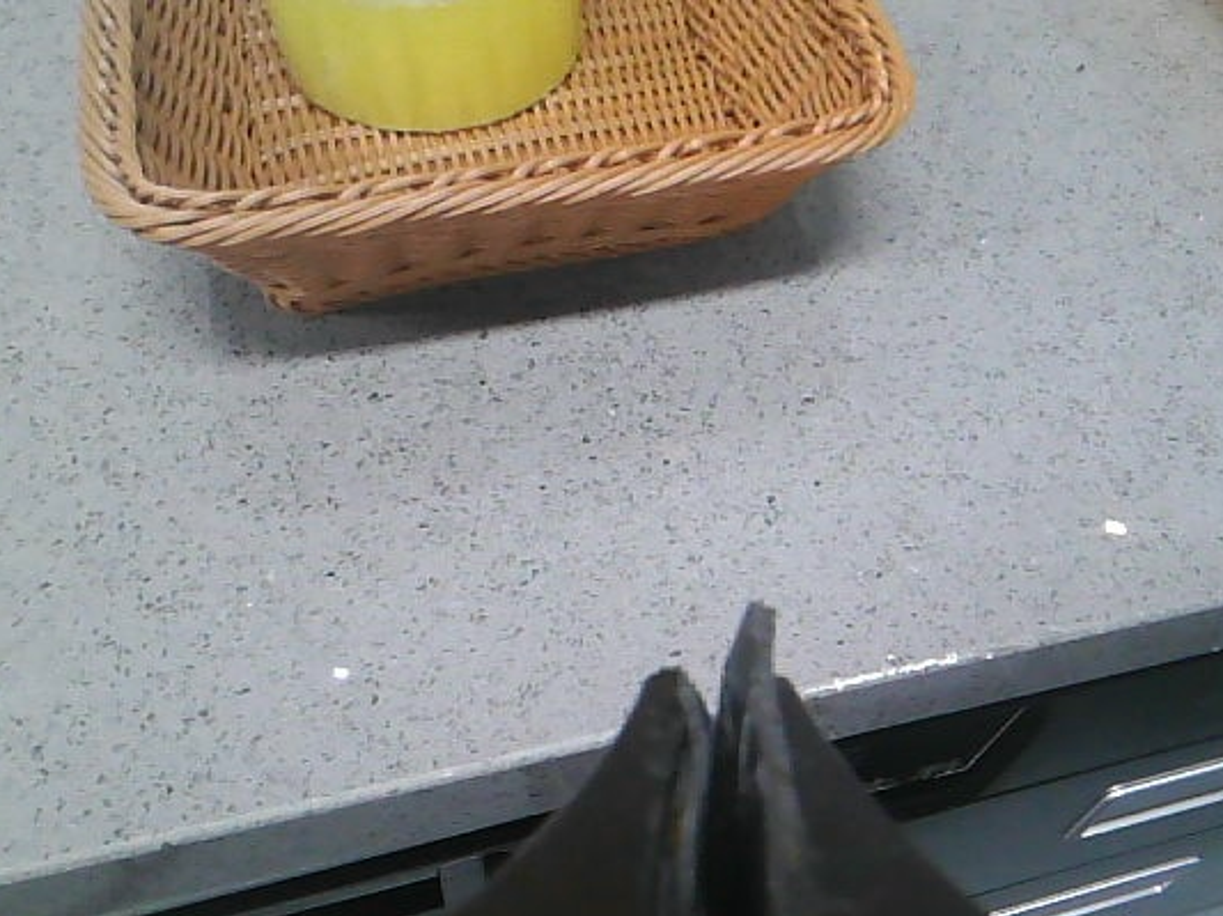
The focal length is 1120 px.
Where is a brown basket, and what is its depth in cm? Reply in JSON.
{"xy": [698, 109], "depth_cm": 42.3}
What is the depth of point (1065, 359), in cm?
38.0
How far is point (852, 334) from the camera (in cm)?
38.1
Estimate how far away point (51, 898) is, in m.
0.276
